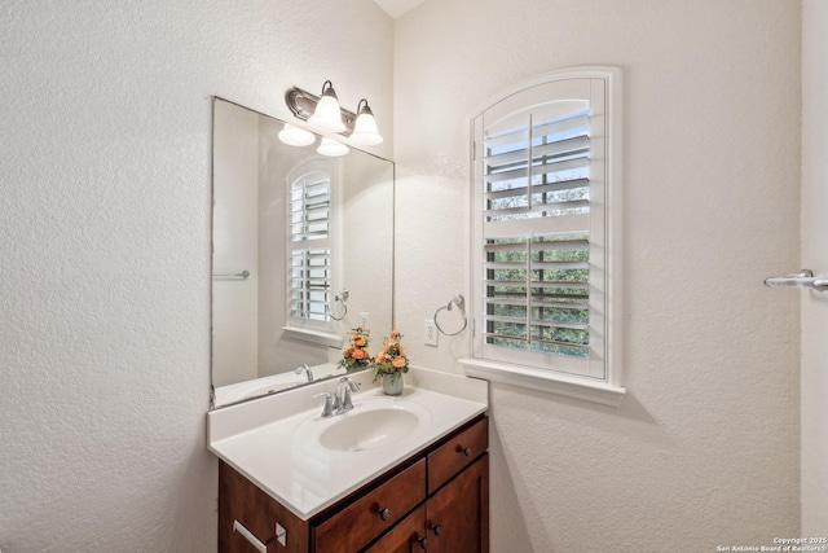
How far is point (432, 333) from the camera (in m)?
1.673
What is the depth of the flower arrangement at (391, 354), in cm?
159.9
